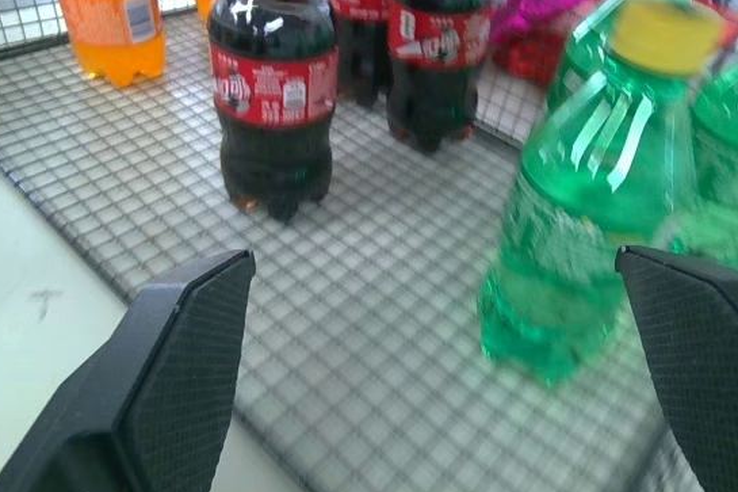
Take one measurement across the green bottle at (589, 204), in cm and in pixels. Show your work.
True size ≈ 15.9 cm
Opposite edges: (501, 359), (701, 9)
Apparent size = sqrt((701 - 501)^2 + (359 - 9)^2) = 403 px
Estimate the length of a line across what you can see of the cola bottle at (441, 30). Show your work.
True size ≈ 6.1 cm
Opposite edges: (389, 24), (488, 37)
Apparent size = sqrt((488 - 389)^2 + (37 - 24)^2) = 100 px
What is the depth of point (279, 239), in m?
0.299
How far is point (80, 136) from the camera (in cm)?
34.6
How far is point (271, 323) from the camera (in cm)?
25.9
